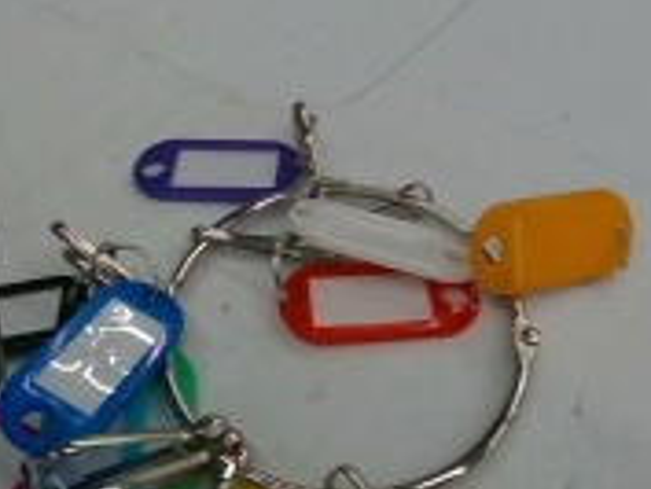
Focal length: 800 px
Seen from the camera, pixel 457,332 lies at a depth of 18.8 cm.
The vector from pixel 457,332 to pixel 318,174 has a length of 5.9 cm.
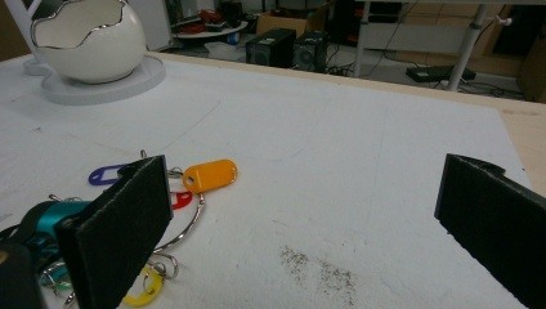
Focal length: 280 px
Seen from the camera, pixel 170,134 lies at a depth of 30.4 cm.
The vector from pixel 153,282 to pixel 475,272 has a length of 19.8 cm.
